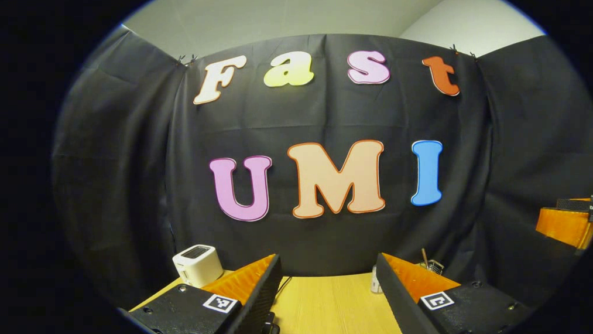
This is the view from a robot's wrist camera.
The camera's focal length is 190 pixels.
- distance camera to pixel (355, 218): 65.8 cm
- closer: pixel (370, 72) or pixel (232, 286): Pixel (232, 286)
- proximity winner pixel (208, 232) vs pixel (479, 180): Pixel (479, 180)
